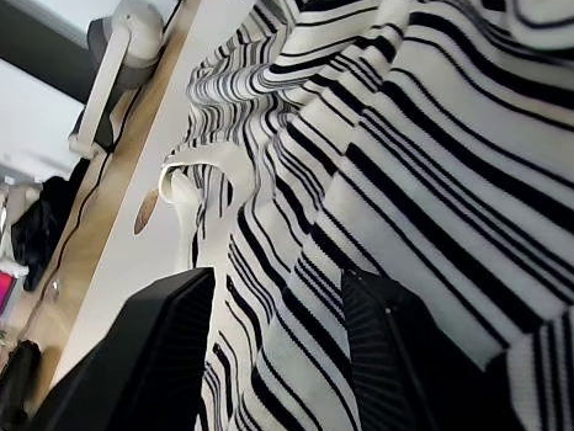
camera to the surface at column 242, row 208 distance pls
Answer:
Roughly 18.3 centimeters.
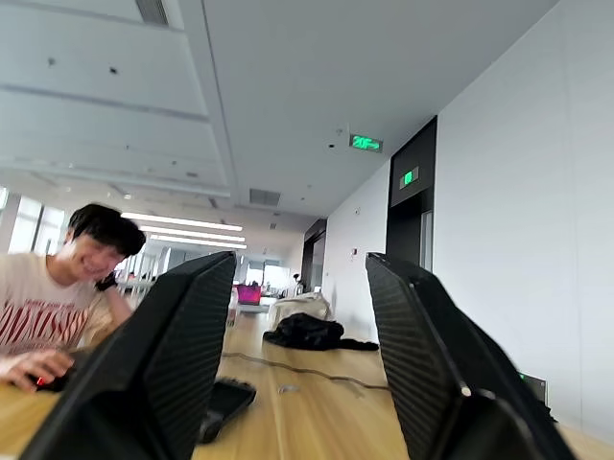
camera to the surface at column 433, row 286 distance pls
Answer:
Roughly 7.0 centimeters.
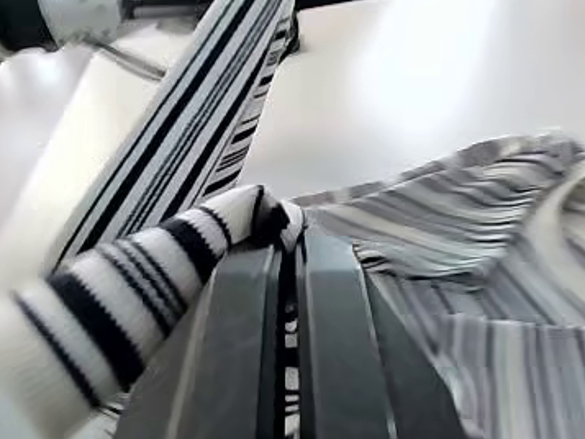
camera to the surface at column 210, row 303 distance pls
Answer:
Roughly 7.0 centimeters.
